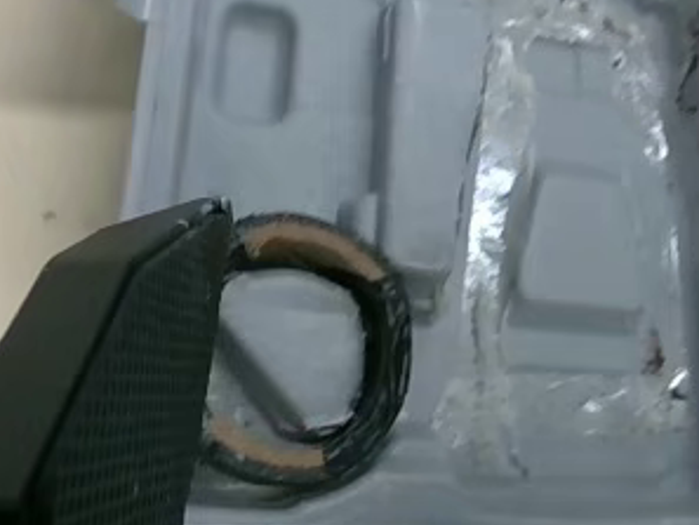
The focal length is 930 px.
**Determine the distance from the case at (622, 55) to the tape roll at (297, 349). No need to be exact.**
Around 93 mm, point to point.

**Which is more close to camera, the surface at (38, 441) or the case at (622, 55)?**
Closer: the surface at (38, 441)

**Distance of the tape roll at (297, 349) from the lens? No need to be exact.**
About 161 mm from the camera.

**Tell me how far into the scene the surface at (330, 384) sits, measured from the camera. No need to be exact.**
Close to 161 mm.

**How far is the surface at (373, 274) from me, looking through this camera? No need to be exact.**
Roughly 162 mm from the viewpoint.

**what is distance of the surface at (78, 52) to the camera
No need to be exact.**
Roughly 172 mm.

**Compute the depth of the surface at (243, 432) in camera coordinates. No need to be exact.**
I'd estimate 155 mm.

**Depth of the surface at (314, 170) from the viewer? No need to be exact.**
Approximately 168 mm.

